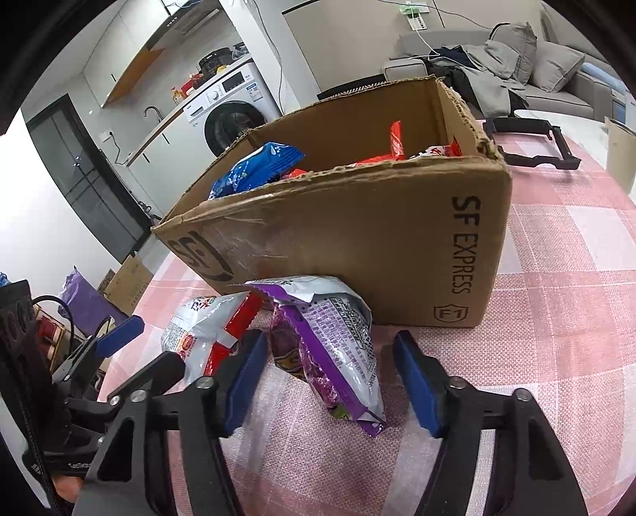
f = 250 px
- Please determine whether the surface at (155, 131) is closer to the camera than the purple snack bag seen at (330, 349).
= nope
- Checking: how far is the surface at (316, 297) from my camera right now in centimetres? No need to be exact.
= 9
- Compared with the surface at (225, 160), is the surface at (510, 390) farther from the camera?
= nope
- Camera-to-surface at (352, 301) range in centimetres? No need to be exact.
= 11
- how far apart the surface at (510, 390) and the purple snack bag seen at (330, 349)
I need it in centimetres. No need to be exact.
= 11
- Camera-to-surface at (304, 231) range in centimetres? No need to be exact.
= 10
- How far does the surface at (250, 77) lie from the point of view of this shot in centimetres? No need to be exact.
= 112
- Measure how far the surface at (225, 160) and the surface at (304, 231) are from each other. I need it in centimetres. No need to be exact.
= 18
